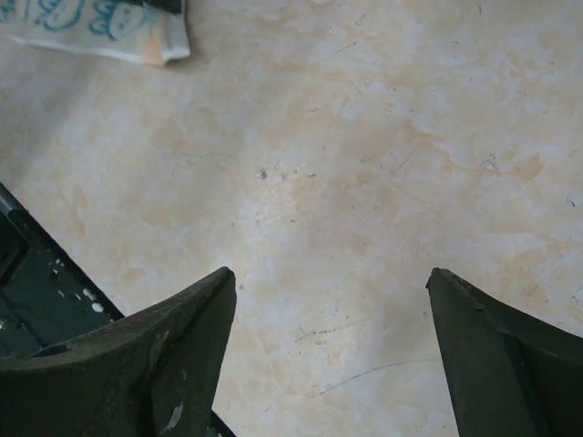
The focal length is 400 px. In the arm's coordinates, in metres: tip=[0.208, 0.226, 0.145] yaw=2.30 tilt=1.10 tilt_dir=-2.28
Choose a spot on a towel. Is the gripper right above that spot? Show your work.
Towel: at (107, 27)
Spot straight below the gripper: (386, 290)
Error right in the picture ~ -0.267 m
Error up in the picture ~ 0.253 m
Picture right, in the arm's axes = (cos(yaw), sin(yaw)) = (cos(2.30), sin(2.30)) = (-0.666, 0.746)
Picture up, in the arm's axes = (-sin(yaw), cos(yaw)) = (-0.746, -0.666)
Move = error right * picture right + error up * picture up = -0.267 * (-0.666, 0.746) + 0.253 * (-0.746, -0.666) = (-0.011, -0.368) m
Target = tip + move = (0.208, 0.226) + (-0.011, -0.368) = (0.197, -0.142) m
Distance to move = sqrt((-0.011)**2 + (-0.368)**2) = 0.368 m
Lined up (within 0.02 m)? 0.368 >= 0.02, so no
